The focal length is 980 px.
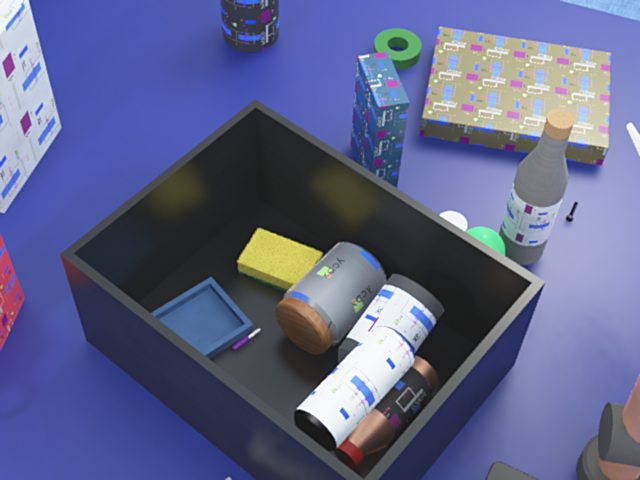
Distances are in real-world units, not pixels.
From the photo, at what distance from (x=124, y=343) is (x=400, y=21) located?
28.17 inches

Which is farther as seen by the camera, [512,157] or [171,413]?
[512,157]

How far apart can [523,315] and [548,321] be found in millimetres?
183

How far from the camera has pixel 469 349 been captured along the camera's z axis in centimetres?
114.7

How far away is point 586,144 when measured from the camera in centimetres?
130.7

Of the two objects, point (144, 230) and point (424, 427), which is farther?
point (144, 230)

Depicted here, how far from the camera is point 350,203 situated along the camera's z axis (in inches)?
44.77

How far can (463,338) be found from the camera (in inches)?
45.51

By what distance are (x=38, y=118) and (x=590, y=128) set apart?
73.4 centimetres

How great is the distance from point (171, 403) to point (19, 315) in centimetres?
23.0

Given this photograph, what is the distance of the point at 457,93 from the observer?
135.7 cm

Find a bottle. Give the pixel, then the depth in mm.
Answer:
(389, 414), 1041 mm

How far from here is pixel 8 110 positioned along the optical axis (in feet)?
3.915

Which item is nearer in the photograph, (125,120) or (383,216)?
(383,216)

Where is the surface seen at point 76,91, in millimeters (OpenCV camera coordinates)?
(-346, -211, 1389)

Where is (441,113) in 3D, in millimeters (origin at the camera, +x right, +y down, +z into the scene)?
(166, -172, 1333)

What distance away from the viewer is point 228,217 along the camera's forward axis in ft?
4.060

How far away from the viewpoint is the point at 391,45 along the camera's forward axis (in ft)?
4.795
